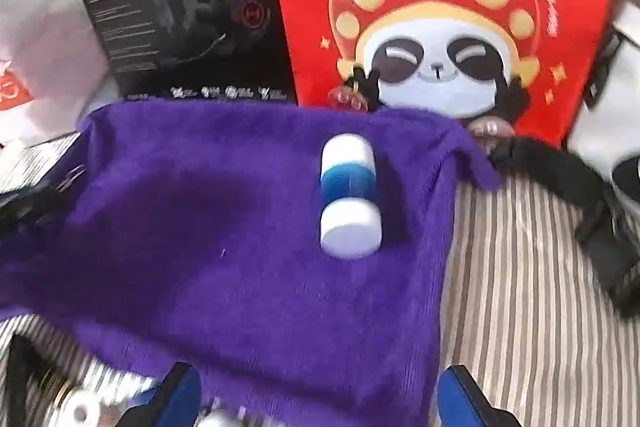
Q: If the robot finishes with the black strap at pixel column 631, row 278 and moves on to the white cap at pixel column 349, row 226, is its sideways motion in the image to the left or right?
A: left
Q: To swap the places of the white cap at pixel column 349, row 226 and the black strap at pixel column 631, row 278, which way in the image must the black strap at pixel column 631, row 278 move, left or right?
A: left
